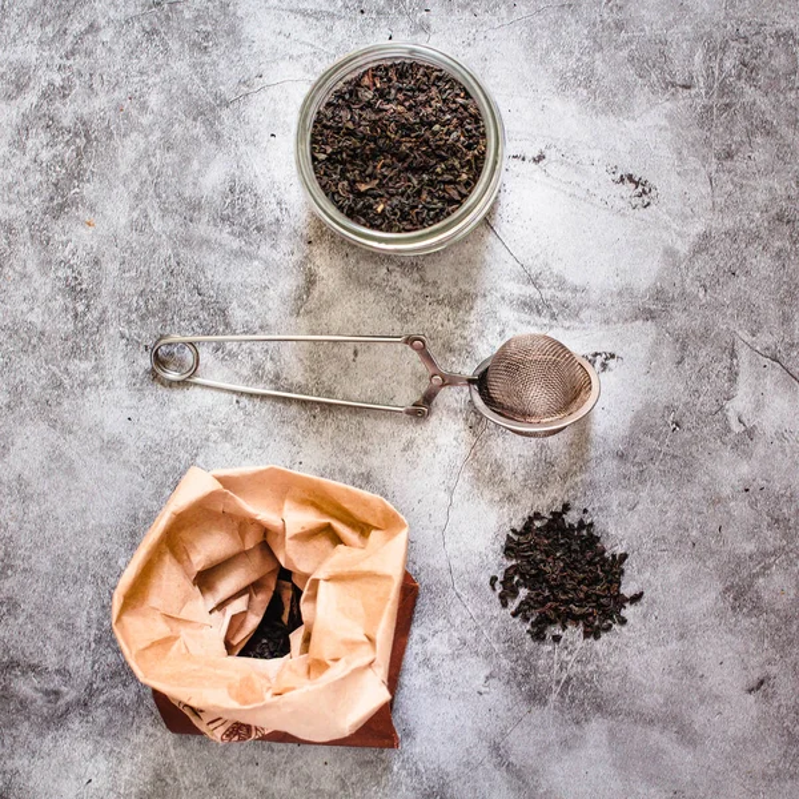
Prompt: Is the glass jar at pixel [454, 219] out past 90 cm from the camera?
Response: No

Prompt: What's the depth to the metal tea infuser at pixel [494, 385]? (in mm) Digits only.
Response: 426

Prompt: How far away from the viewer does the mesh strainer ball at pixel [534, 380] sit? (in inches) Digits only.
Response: 16.6

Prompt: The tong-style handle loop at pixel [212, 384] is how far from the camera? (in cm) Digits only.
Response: 44.1

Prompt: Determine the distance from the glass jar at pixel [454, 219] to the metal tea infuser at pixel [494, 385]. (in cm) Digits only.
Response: 6.2

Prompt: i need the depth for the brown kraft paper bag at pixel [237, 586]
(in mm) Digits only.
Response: 425

